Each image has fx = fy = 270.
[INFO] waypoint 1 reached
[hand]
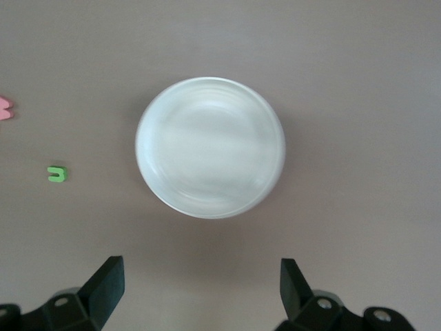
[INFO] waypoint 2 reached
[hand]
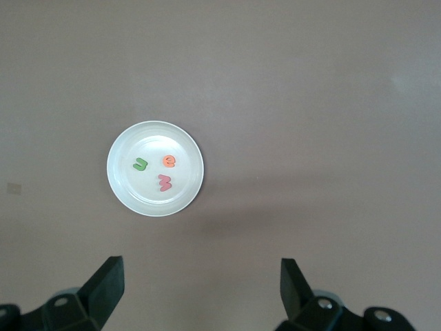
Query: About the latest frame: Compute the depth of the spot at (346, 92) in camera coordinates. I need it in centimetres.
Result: 55.5 cm
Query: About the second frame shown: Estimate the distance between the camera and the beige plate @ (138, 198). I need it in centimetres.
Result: 57.0 cm
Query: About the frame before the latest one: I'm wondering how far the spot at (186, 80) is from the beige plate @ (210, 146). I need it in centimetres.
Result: 9.7 cm
